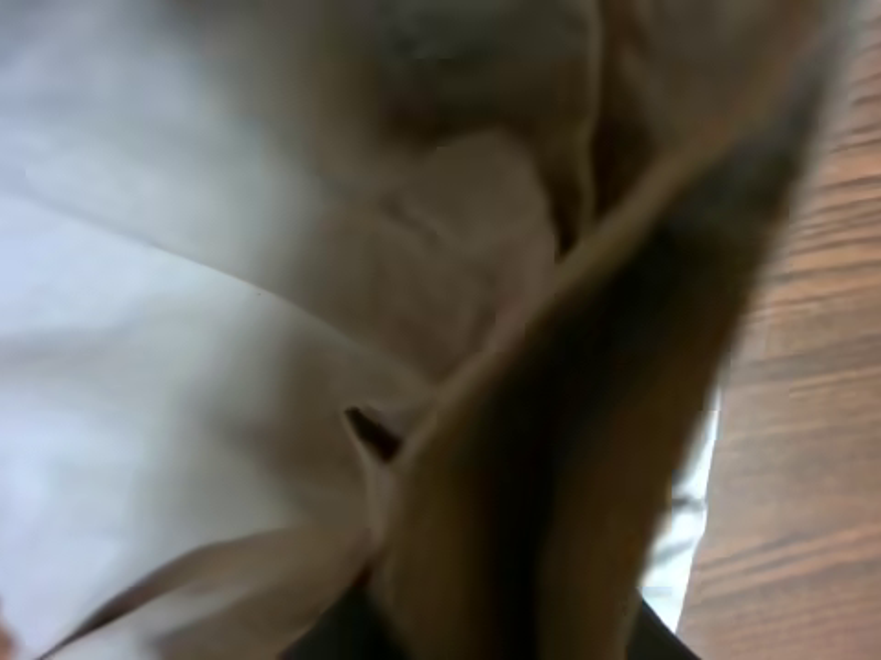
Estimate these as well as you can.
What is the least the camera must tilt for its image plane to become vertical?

65 deg

